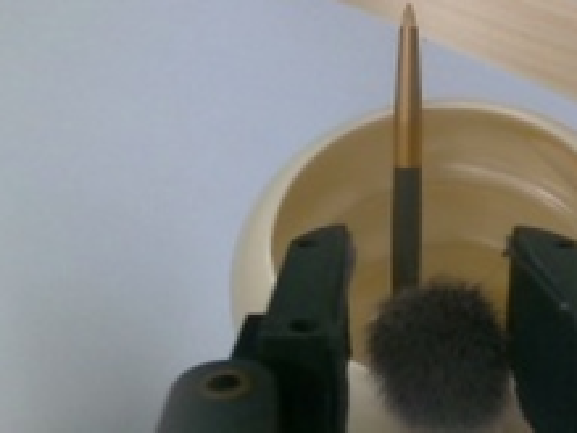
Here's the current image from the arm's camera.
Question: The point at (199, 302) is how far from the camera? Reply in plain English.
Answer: The image puts the point at (199, 302) at a depth of 26.9 cm.

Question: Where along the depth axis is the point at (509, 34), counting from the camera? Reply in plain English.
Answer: As far as I can tell, the point at (509, 34) is 37.1 cm from the camera.

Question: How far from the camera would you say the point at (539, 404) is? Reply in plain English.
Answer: The range from the camera to the point at (539, 404) is 8.0 cm.

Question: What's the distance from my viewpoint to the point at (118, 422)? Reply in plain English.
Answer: The camera is separated from the point at (118, 422) by 24.2 cm.

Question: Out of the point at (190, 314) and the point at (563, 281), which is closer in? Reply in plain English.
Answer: In this photo, of the point at (190, 314) and the point at (563, 281), the one closer to the camera is the point at (563, 281).

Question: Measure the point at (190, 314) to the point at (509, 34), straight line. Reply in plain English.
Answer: The 3D distance between the point at (190, 314) and the point at (509, 34) comes to 24.6 cm.

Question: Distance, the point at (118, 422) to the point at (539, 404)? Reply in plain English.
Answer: The actual distance between the point at (118, 422) and the point at (539, 404) is close to 19.3 cm.

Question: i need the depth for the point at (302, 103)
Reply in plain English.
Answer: The point at (302, 103) sits 33.4 cm from the camera.

